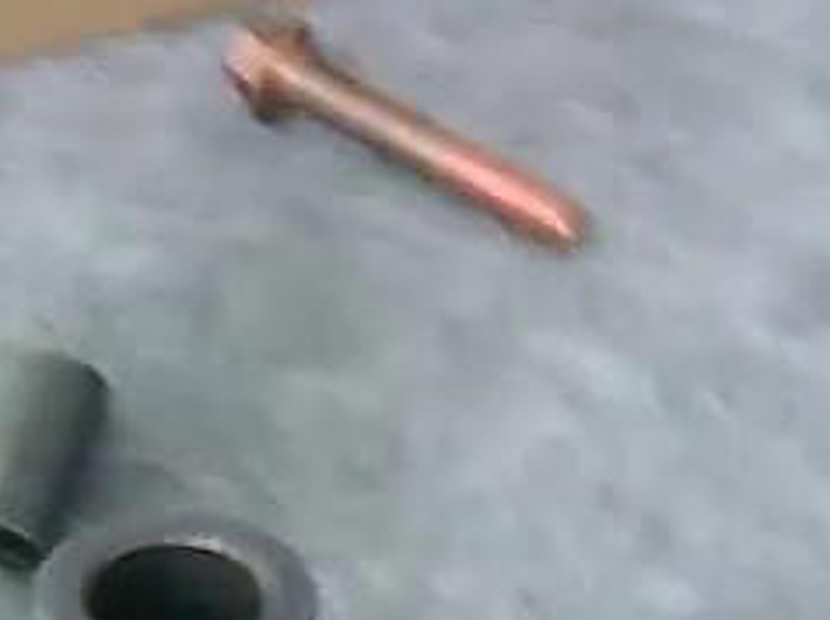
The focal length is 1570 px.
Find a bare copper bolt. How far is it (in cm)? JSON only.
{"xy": [278, 71], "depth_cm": 30.2}
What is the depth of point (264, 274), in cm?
29.5
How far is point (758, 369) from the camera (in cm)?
27.0
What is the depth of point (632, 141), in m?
0.297
